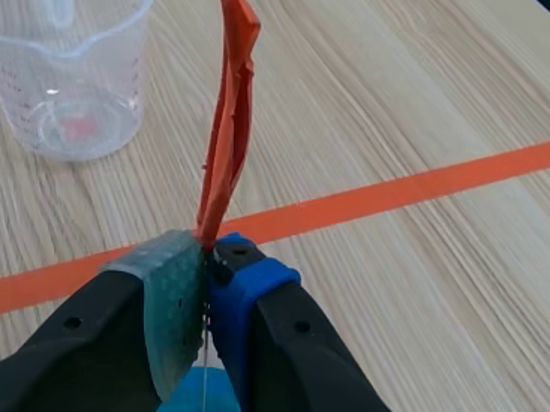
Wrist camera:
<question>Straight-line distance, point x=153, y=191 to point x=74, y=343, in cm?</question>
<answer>25cm</answer>
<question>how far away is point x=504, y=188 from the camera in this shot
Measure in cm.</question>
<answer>35cm</answer>
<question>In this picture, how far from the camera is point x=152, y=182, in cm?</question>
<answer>33cm</answer>
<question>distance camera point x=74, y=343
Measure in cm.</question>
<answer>8cm</answer>
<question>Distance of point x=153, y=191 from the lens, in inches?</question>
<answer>13in</answer>
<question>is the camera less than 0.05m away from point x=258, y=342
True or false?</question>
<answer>false</answer>
